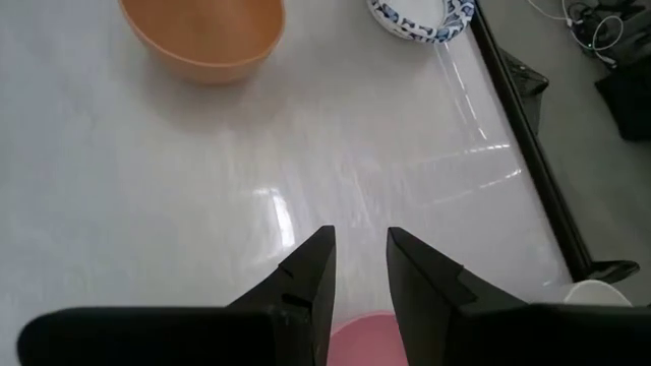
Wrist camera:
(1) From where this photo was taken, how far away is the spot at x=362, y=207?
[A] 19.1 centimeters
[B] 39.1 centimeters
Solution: [B] 39.1 centimeters
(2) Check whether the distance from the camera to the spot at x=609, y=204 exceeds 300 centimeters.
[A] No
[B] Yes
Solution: [A] No
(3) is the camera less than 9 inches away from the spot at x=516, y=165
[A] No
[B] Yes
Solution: [A] No
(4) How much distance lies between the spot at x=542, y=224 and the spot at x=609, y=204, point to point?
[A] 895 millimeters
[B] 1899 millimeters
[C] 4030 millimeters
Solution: [B] 1899 millimeters
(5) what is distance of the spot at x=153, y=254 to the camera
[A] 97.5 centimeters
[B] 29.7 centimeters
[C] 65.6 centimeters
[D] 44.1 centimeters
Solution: [B] 29.7 centimeters
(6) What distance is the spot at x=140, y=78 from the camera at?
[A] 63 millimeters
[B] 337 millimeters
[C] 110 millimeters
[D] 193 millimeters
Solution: [B] 337 millimeters
